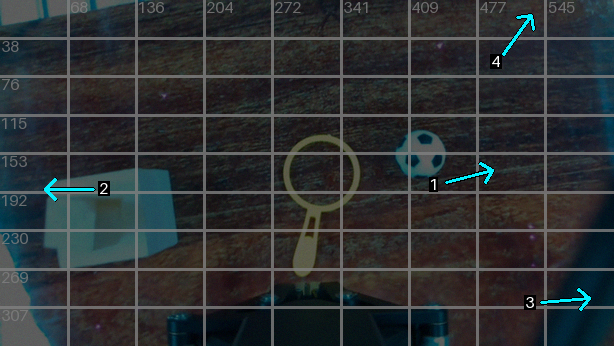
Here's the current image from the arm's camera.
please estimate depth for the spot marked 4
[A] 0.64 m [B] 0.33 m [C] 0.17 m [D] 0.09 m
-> B
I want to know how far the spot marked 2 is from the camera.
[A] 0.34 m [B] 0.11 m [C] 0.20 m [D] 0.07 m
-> A
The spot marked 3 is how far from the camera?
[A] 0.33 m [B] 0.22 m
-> A
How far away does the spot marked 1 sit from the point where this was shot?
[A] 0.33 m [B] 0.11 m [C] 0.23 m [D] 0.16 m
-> A
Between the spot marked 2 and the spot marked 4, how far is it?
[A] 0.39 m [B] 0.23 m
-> A
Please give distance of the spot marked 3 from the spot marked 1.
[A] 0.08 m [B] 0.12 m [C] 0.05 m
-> B
